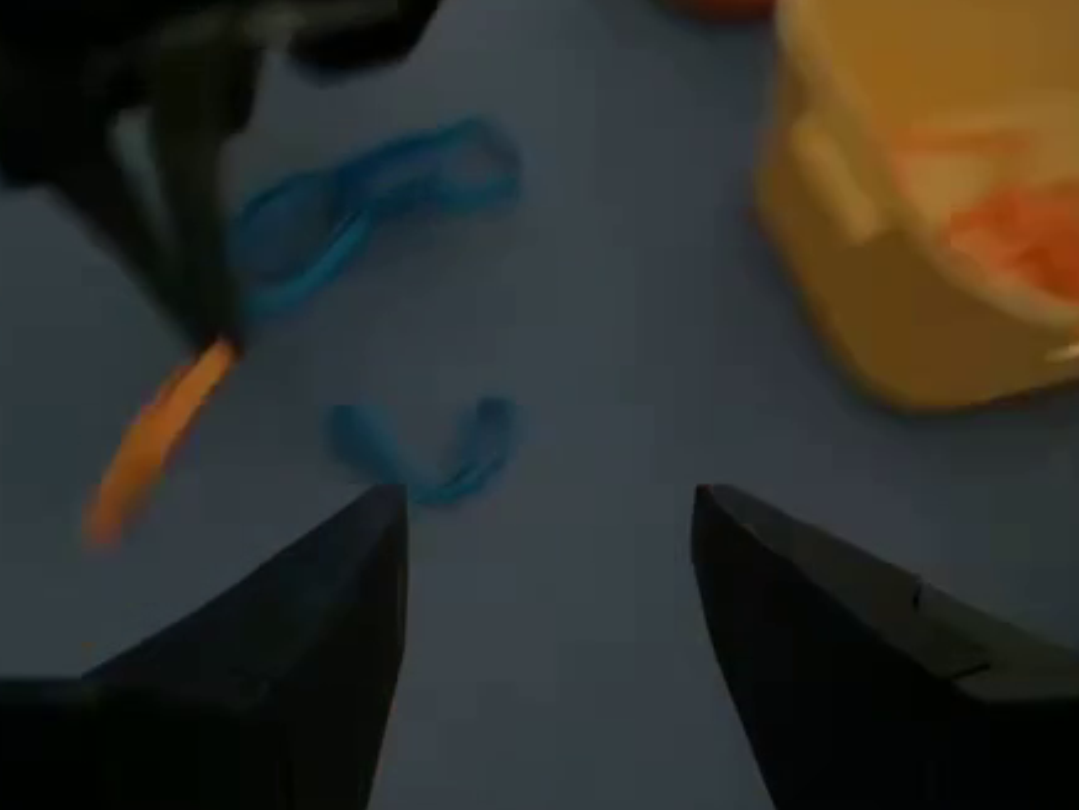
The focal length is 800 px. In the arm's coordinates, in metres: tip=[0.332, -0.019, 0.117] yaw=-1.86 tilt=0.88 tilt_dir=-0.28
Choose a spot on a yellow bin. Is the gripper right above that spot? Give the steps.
Yellow bin: at (1011, 176)
Going straight down, the gripper lands at: (528, 676)
Error right in the picture ≈ 0.191 m
Error up in the picture ≈ 0.180 m
Picture right, in the arm's axes = (cos(yaw), sin(yaw)) = (cos(-1.86), sin(-1.86)) = (-0.285, -0.958)
Picture up, in the arm's axes = (-sin(yaw), cos(yaw)) = (0.958, -0.285)
Move = error right × picture right + error up × picture up = 0.191 × (-0.285, -0.958) + 0.180 × (0.958, -0.285) = (0.118, -0.234) m
New position = tip + move = (0.332, -0.019) + (0.118, -0.234) = (0.450, -0.253) m
Distance to move = √(0.118² + (-0.234)²) = 0.262 m
Lined up (within 0.02 m)? 0.262 ≥ 0.02, so no
